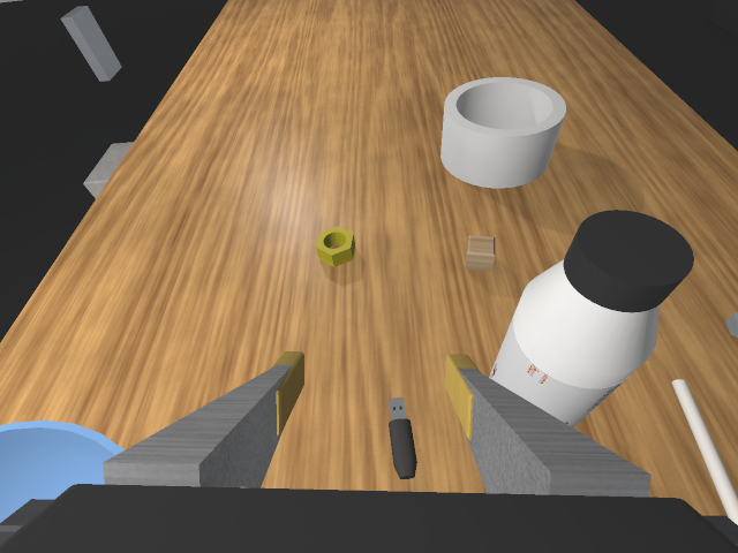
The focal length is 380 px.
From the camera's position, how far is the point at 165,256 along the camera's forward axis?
0.988 feet

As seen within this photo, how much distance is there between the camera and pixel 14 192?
1.674 metres

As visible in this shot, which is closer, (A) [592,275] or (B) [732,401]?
(A) [592,275]

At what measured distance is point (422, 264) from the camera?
274 mm

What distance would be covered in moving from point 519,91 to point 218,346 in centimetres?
32.2

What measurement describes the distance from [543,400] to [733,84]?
7.972 feet

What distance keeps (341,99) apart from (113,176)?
25.4cm

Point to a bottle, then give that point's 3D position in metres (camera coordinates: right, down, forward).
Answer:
(592,313), at (0.069, 0.012, 0.117)

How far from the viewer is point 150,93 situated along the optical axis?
2.187m

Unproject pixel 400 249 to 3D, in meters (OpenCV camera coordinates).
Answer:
(0.024, -0.020, 0.285)

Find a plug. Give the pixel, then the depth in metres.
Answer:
(401, 440), 0.188 metres

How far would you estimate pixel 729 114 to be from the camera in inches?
62.61

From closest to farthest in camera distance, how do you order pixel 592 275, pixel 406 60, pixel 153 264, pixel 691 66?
pixel 592 275
pixel 153 264
pixel 406 60
pixel 691 66

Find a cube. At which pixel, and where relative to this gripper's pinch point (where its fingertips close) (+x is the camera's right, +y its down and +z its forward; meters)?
(480, 252), offset (0.072, -0.048, 0.122)

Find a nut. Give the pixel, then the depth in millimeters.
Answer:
(334, 240), 289 millimeters

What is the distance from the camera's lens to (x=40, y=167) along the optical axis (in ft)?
5.864

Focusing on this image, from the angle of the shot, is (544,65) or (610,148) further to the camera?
(544,65)

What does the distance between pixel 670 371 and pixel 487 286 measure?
109 mm

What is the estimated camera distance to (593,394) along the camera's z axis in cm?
13.9

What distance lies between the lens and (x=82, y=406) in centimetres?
22.8

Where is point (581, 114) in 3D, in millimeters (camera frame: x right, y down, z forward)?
(212, -161, 376)
